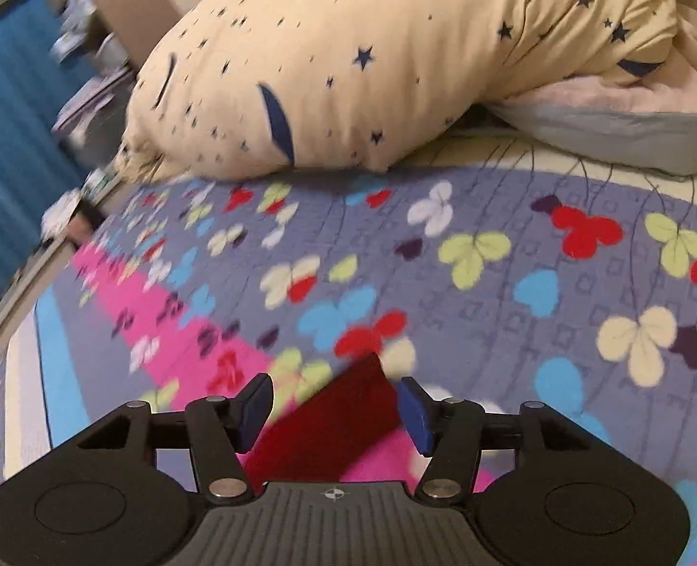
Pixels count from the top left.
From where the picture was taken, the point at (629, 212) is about 26.2 centimetres away.
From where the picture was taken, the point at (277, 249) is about 47.4 centimetres away.
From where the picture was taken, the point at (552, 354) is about 22.1 centimetres away.
